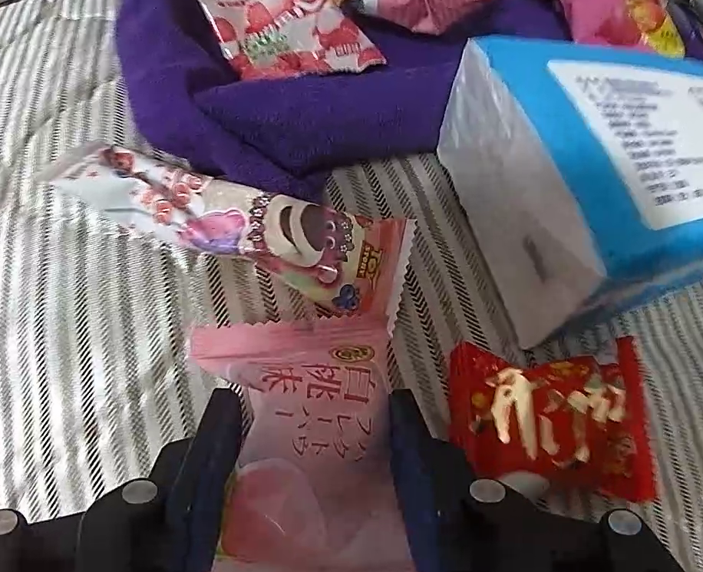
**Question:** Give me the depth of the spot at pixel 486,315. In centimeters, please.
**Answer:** Measured from the camera, the spot at pixel 486,315 is 15.6 centimeters away.

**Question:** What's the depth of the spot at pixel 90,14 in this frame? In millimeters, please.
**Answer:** The z-distance from the camera to the spot at pixel 90,14 is 213 millimeters.

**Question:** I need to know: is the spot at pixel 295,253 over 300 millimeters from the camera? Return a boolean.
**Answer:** False

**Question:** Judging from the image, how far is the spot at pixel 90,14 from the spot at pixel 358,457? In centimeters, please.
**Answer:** As the crow flies, the spot at pixel 90,14 to the spot at pixel 358,457 is 27.5 centimeters.

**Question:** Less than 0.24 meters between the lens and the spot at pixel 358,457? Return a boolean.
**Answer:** True

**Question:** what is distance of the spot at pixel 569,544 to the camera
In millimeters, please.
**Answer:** From the viewpoint of this photo, the spot at pixel 569,544 is 66 millimeters away.

